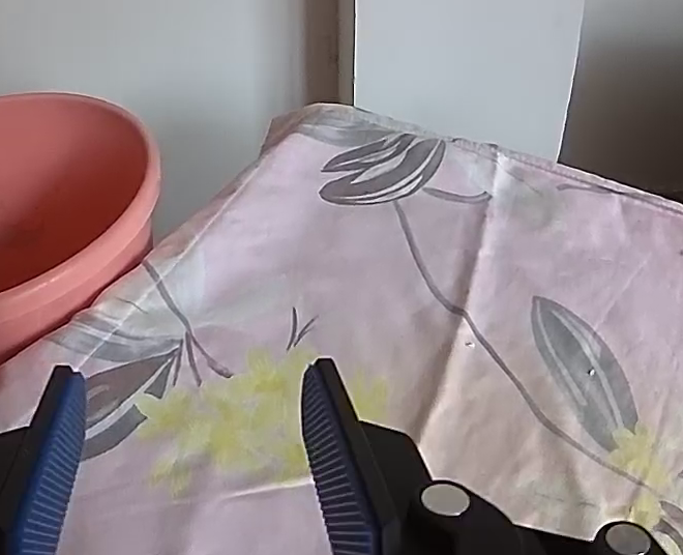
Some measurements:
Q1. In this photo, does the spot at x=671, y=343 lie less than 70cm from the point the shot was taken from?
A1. Yes.

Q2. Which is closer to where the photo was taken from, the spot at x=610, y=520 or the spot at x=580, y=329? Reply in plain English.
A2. The spot at x=610, y=520, by the look of it.

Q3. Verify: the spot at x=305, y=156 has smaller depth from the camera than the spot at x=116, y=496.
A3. No.

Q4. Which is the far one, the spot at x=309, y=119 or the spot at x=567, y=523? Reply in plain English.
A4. Looks like the spot at x=309, y=119.

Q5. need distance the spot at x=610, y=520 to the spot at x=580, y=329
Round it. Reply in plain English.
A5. It's about 10cm.

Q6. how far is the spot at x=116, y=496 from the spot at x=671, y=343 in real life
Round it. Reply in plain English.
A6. Close to 26cm.

